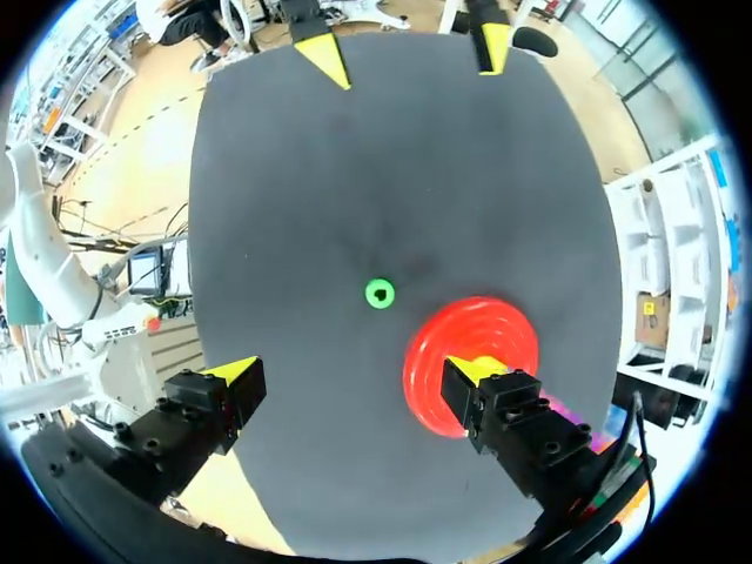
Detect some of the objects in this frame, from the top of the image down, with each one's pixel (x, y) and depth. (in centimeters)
1. green ring: [378, 293]; 21.6 cm
2. red plate: [472, 328]; 23.7 cm

